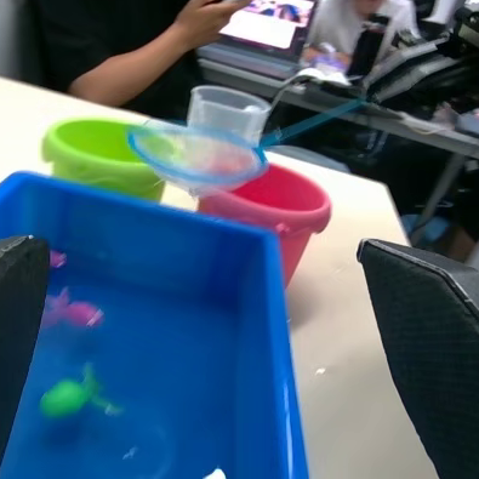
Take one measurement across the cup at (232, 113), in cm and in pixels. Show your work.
Physical size ≈ 9.0 cm
Opposite edges: (190, 101), (264, 123)
Size in pixels = √((264 - 190)² + (123 - 101)²) = 77 px
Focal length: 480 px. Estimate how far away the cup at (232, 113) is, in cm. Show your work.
Distance from the camera = focal length · physical size / size in pixels = 480 · 9.0 / 77 = 56.1 cm
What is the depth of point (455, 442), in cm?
6.7
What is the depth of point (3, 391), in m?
0.07
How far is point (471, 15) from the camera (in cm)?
30.1
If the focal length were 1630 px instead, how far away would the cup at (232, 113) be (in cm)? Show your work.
Distance from the camera = focal length · physical size / size in pixels = 1630 · 9.0 / 77 = 190.5 cm
